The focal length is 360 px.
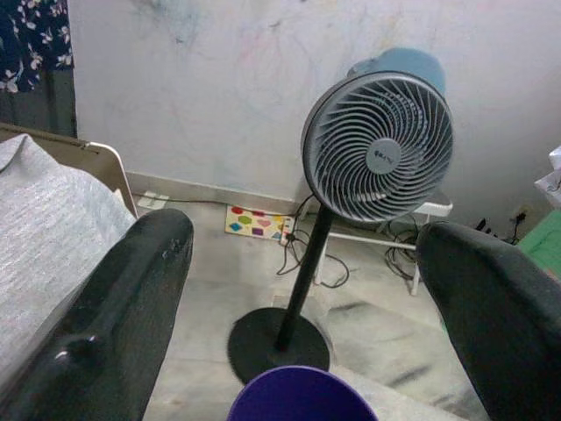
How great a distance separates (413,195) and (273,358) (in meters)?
0.60

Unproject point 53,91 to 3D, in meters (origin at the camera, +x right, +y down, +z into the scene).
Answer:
(-0.742, -0.382, 1.135)

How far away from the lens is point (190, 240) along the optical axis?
0.322 ft

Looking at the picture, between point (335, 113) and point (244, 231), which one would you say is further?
point (244, 231)

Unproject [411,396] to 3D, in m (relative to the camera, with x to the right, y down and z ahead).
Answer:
(0.364, 0.532, 1.018)

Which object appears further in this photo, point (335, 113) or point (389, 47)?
point (389, 47)

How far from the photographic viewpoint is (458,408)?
3.373 feet

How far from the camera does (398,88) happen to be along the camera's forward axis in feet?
1.92

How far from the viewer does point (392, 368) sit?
3.532ft

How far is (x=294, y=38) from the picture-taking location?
125.8cm

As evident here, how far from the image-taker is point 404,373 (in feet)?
3.52

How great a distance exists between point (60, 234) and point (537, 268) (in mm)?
226

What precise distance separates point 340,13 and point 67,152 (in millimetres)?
1181

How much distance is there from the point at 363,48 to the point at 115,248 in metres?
1.40

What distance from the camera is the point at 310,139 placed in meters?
0.60

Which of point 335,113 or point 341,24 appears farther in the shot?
point 341,24

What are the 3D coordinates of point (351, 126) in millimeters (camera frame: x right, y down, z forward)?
(113, -140, 597)

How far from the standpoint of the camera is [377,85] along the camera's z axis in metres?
0.58

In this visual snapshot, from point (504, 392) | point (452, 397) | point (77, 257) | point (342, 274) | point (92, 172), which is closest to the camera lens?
point (504, 392)

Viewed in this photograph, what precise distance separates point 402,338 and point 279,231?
619mm

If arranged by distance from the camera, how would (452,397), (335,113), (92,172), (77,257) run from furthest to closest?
(452,397) > (335,113) > (92,172) > (77,257)

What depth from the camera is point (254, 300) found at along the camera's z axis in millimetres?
1151

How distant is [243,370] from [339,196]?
1.862ft
